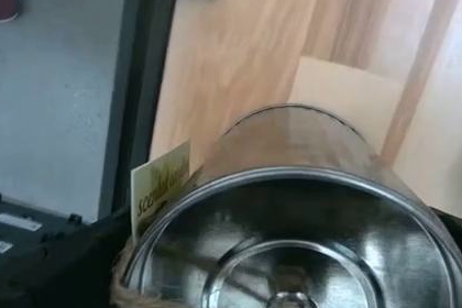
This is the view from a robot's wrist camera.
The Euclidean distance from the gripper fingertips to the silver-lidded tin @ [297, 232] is 3.6 cm.
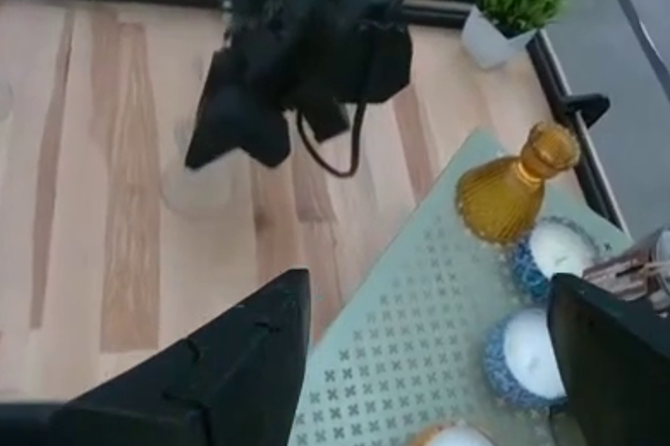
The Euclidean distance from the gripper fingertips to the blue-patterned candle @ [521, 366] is 26.6 cm.
